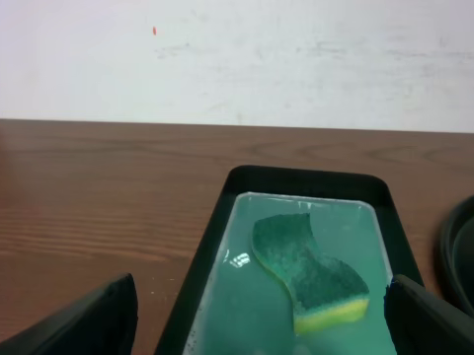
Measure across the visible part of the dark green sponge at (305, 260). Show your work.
True span ≈ 11.5 cm
Opposite edges: (282, 215), (338, 323)
Span in pixels = √((338 - 282)² + (323 - 215)²) = 122 px
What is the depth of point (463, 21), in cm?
50.6
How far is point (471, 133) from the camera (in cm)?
60.5
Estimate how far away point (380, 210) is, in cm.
38.0
